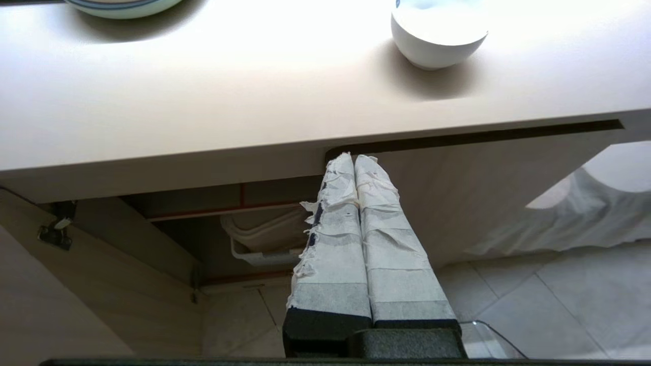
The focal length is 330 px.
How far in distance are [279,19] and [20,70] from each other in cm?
32.2

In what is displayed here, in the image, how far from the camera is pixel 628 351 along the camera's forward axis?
1.078 meters

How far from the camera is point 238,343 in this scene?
109.3cm

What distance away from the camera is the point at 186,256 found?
3.208 ft

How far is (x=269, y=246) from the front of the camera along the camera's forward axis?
0.971m

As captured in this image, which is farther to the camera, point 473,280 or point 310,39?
point 473,280

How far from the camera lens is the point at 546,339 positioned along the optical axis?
1097mm

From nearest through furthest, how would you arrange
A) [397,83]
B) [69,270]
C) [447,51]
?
[447,51]
[397,83]
[69,270]

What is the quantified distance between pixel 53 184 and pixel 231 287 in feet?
2.548

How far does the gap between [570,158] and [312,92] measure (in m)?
0.394

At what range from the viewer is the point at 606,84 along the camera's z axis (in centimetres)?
41.5

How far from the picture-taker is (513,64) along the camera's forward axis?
0.427 metres

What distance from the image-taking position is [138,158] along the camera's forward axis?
34.7 cm

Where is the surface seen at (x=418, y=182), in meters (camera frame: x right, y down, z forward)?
(0.136, -0.007, 0.484)

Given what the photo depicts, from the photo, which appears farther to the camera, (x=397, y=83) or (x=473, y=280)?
(x=473, y=280)

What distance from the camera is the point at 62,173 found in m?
0.367

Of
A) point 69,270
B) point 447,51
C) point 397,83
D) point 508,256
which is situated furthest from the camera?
point 508,256

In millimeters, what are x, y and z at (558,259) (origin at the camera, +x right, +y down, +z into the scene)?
(876, 272, 1236)

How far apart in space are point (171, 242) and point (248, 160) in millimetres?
621

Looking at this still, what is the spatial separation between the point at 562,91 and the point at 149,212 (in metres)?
0.806

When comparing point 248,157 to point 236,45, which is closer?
point 248,157

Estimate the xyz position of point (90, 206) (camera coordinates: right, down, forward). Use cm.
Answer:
(-38.5, 3.1, 54.1)

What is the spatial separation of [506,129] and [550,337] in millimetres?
1042
